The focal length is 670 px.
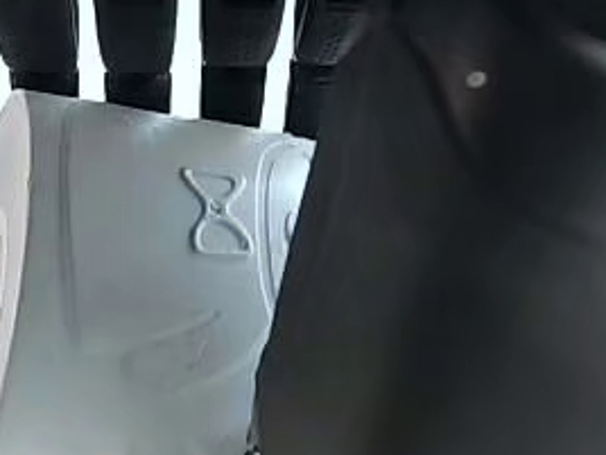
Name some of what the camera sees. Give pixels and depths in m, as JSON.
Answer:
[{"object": "cup", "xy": [109, 304], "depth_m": 0.101}]

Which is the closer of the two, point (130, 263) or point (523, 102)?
point (523, 102)

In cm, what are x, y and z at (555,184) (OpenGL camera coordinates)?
(1.6, 0.3, -4.8)

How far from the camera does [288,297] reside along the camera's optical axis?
66 millimetres

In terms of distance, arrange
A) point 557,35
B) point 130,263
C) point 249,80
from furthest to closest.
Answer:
1. point 249,80
2. point 130,263
3. point 557,35

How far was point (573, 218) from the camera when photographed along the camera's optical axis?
4.9cm

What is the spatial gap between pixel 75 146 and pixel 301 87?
46 mm

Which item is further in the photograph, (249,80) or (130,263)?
(249,80)

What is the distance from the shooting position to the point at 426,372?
56mm

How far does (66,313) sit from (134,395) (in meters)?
0.016

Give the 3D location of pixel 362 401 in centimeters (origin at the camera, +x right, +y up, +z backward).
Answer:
(0.5, -1.4, -6.0)

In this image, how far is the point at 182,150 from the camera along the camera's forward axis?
11.4 cm

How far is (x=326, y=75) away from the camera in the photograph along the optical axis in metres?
0.130

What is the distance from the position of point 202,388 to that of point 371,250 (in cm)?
5.8

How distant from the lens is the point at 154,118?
11.6 centimetres

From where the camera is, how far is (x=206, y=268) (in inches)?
4.22

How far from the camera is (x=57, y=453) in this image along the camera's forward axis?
101 mm

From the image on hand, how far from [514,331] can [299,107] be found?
0.088 meters
